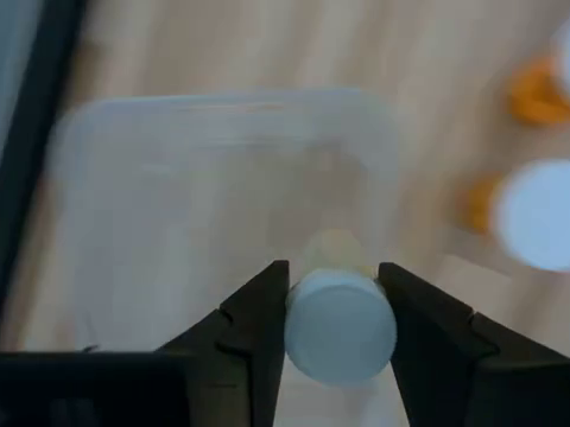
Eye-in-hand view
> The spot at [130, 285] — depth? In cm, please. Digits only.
24.8
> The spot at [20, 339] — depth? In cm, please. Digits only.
26.3
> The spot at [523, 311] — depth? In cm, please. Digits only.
21.2
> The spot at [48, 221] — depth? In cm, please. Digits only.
25.3
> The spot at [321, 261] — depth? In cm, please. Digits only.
22.7
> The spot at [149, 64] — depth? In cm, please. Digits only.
23.5
